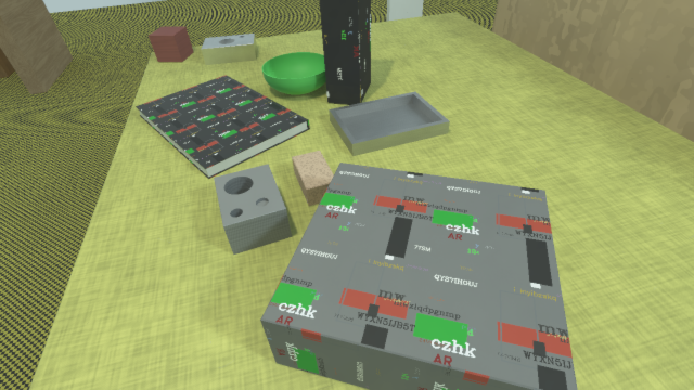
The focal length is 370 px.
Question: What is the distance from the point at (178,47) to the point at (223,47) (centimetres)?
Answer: about 8.3cm

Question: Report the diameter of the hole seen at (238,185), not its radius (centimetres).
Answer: about 2.5cm

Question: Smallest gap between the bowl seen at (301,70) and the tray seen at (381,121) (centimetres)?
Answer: about 6.1cm

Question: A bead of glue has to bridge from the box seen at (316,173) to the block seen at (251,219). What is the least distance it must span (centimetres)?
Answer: about 2.5cm

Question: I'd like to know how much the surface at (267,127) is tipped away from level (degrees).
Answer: about 0°

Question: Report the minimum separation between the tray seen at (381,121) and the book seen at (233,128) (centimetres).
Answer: about 2.8cm

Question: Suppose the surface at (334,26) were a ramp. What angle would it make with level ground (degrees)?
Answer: about 90°

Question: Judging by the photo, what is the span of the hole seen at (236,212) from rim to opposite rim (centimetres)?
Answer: about 1.0cm

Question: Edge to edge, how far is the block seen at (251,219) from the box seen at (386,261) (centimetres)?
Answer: about 3.3cm

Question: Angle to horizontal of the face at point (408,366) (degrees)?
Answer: about 90°

